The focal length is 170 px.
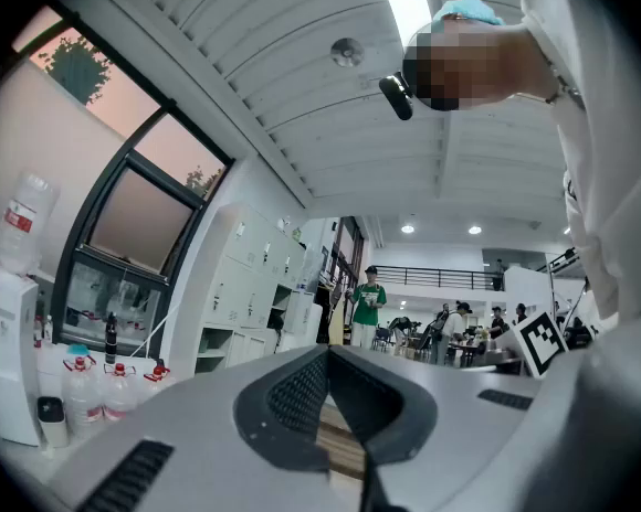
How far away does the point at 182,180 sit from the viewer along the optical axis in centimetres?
126.5

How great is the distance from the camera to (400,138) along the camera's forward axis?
1.38 m

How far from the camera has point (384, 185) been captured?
6.719 feet

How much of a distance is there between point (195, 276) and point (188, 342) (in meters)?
0.47

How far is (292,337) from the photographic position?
154.0 centimetres

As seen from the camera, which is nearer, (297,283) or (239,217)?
(239,217)

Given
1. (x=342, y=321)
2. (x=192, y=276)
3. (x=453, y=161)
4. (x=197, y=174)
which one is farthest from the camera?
(x=342, y=321)

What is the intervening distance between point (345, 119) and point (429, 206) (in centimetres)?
142.7

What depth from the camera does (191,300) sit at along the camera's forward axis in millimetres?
967

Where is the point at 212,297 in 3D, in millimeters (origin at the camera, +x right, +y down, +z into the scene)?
(-682, 256, 930)

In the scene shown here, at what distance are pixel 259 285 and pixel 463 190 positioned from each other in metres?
2.55

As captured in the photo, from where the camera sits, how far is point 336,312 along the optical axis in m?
1.93

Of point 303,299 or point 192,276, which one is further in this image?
point 303,299

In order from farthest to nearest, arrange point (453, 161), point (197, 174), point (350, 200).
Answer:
point (350, 200) > point (197, 174) > point (453, 161)

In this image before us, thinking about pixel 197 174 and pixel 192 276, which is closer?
pixel 192 276

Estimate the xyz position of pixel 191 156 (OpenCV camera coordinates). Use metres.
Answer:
(-1.296, -1.024, 1.306)

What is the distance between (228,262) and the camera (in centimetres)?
103.7

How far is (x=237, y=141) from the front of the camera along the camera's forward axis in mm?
1459

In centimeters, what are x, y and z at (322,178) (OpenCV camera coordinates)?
(2.0, -107.9, 219.2)

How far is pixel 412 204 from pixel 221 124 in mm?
2310

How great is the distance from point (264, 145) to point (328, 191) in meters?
1.11

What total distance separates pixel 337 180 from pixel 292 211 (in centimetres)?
77.1

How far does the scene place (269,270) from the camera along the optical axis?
4.543 ft
